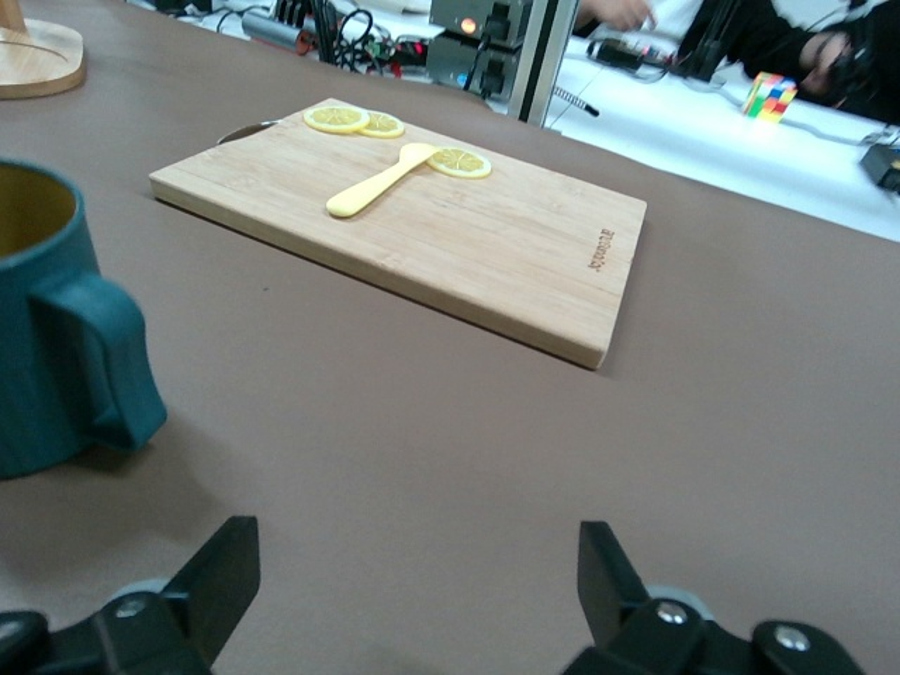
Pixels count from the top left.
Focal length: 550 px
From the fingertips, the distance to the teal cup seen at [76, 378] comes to 14 cm.
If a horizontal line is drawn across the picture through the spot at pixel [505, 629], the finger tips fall above it.
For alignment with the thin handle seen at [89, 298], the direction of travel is left.
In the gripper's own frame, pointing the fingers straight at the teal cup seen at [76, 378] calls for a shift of 13 cm left and 5 cm up.
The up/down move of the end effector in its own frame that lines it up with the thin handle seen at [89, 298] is 8 cm up.
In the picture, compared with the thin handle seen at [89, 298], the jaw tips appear lower.
